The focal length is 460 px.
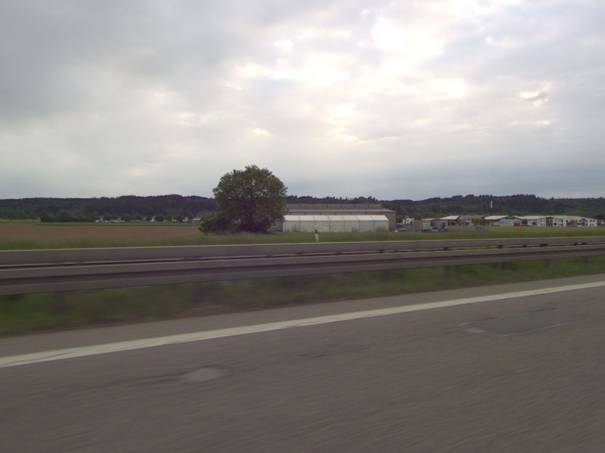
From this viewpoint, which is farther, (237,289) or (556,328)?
(237,289)

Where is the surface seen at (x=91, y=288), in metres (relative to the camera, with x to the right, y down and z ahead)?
(-2.82, 0.80, 5.95)

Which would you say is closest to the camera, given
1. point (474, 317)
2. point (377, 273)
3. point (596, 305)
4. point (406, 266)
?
point (474, 317)

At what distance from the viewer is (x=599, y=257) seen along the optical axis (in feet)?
52.5

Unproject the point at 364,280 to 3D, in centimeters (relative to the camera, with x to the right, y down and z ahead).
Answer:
(128, 110, 985)

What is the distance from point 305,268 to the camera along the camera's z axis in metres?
8.04

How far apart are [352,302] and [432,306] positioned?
4.14ft

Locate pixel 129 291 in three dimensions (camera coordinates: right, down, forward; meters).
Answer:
(-2.80, 1.01, 7.23)

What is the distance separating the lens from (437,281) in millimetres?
9565

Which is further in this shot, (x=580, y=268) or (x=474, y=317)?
(x=580, y=268)

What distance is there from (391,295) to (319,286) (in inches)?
51.3

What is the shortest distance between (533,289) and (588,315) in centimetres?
235

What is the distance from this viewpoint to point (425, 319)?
671 cm

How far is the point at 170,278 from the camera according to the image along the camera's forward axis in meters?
6.55

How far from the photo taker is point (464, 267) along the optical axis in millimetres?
11231

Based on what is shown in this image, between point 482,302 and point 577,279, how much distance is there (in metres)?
4.74

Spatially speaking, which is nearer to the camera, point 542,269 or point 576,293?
point 576,293

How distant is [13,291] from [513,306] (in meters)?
7.42

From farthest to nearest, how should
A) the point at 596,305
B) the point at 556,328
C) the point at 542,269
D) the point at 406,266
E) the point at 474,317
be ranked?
the point at 542,269 → the point at 406,266 → the point at 596,305 → the point at 474,317 → the point at 556,328

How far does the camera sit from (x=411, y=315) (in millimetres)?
6956

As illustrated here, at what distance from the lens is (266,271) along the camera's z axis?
7.54m

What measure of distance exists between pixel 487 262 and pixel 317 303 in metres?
5.28

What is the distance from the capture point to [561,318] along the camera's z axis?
713 centimetres
